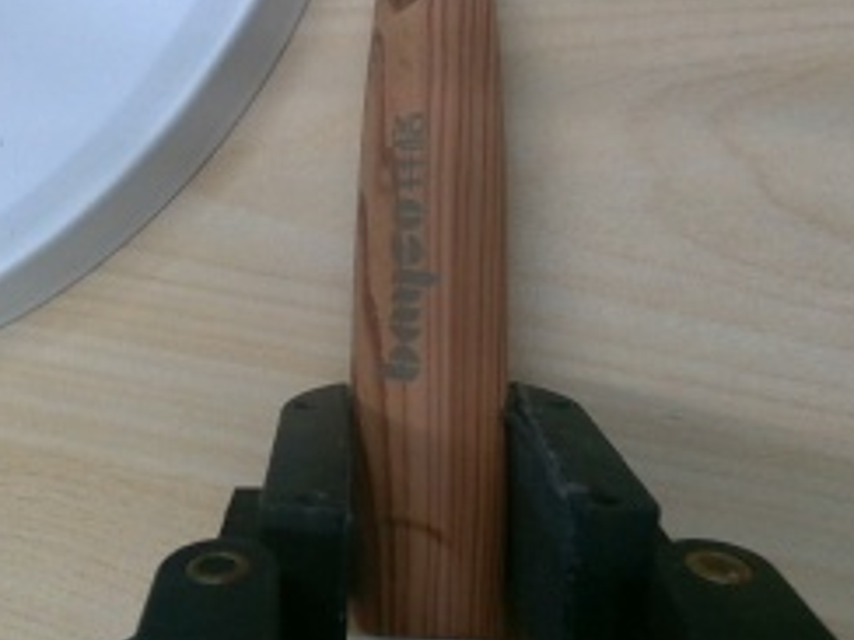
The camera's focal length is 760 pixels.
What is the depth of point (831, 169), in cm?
10.9
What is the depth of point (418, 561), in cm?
8.3
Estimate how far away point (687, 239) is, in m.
0.112
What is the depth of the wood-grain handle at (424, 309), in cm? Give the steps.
Physical size ~ 1.7 cm
Endpoints: (355, 309), (505, 309)
Size in pixels = 505 - 355 = 150 px
Distance = focal length * physical size / size in pixels = 760 * 1.7 / 150 = 8.6 cm
